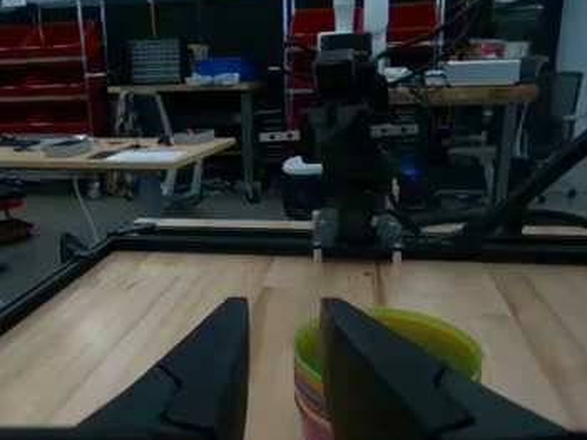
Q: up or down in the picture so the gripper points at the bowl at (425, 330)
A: Down.
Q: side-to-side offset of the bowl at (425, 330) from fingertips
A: Right by 11.6 cm.
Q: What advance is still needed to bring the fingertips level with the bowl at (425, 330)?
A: About 23.9 cm.
